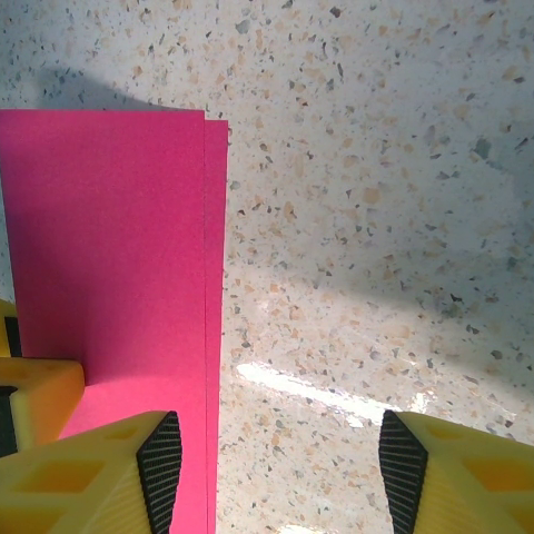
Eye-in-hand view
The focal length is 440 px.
The in-plane displacement between the gripper axis and the pink paper at [115, 194] amounts to 5.5 cm to the left and 3.1 cm up.
